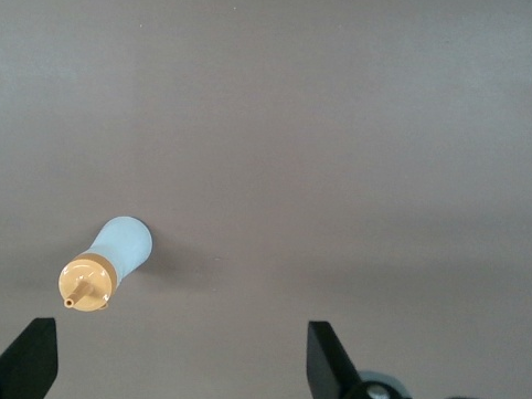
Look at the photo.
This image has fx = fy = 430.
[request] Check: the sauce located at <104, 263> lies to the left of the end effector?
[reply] Yes.
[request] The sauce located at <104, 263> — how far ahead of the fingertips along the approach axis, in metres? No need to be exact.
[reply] 0.25
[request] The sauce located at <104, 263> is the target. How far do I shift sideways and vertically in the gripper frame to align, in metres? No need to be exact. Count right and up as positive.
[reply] -0.09, -0.06
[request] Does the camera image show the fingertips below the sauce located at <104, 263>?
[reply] Yes.
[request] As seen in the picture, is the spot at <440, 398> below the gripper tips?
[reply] Yes.
